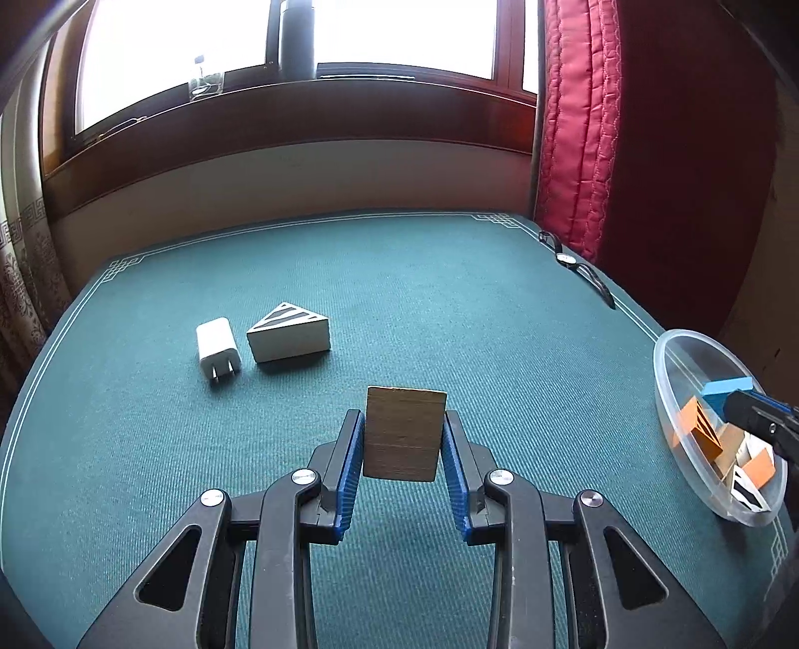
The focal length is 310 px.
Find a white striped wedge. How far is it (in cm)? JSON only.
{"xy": [290, 332], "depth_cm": 20.2}
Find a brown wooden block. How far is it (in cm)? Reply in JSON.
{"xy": [404, 433], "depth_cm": 11.2}
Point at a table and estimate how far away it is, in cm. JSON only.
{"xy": [450, 309], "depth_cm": 27.1}
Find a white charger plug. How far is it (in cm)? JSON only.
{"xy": [217, 347], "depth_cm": 18.7}
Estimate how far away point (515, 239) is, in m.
0.42
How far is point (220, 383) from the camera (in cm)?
19.1
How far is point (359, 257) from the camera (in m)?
0.34
